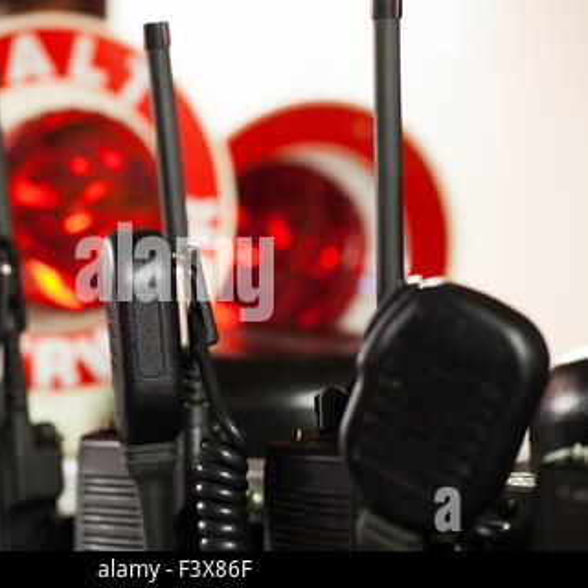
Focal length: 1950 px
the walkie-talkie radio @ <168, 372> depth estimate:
81.6 centimetres
